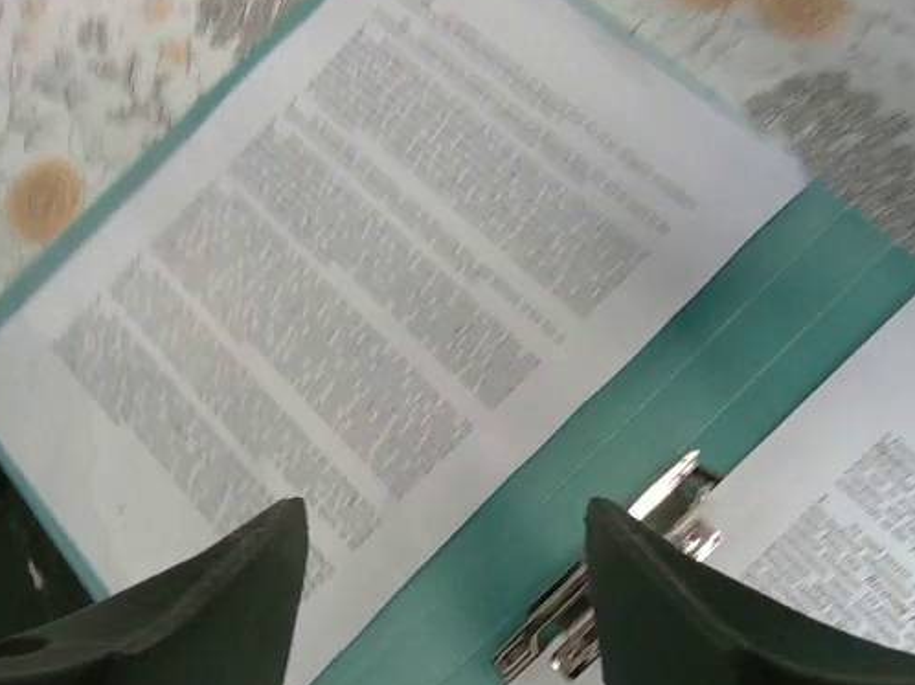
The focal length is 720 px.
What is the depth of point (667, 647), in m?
0.094
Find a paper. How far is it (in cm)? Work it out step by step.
Pixel: (452, 202)
Opposite edges: (89, 568), (615, 39)
Apparent size = sqrt((615 - 89)**2 + (568 - 39)**2) = 746 px
True size ~ 30.1 cm
Distance from the camera = focal length * true size / apparent size = 720 * 30.1 / 746 = 29.1 cm
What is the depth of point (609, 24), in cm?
29.2
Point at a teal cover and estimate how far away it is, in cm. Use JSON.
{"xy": [820, 278], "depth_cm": 25.6}
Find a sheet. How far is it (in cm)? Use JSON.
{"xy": [881, 515], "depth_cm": 23.7}
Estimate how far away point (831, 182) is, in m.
0.263
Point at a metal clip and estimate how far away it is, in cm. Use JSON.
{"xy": [563, 616], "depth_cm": 24.9}
